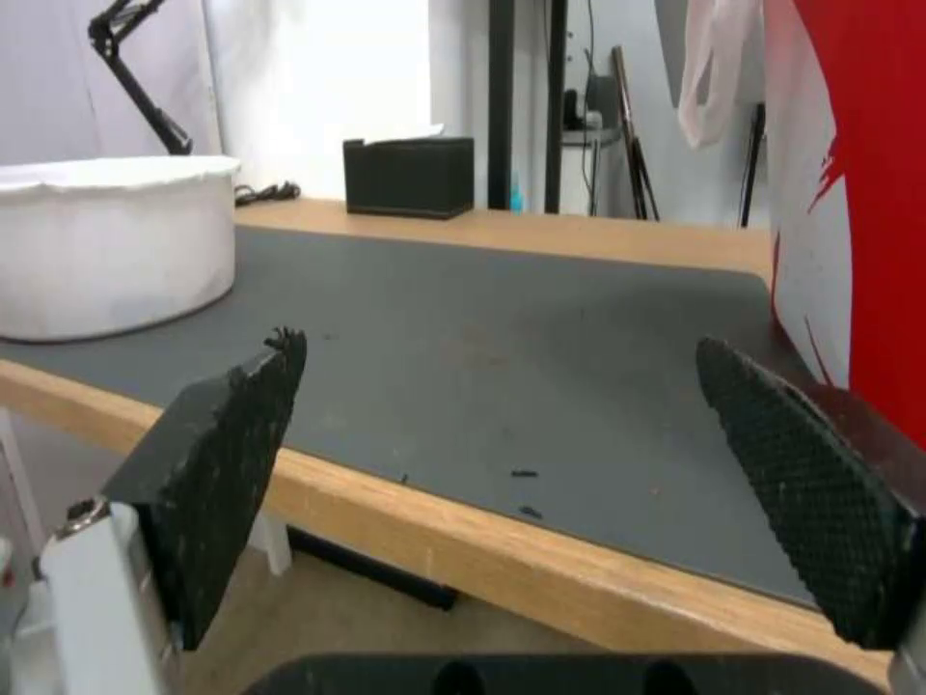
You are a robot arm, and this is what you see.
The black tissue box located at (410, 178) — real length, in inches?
Approx. 8.9 in.

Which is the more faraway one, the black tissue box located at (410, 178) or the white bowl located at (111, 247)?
The black tissue box.

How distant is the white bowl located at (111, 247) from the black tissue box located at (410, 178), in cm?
Approx. 48.7 cm.

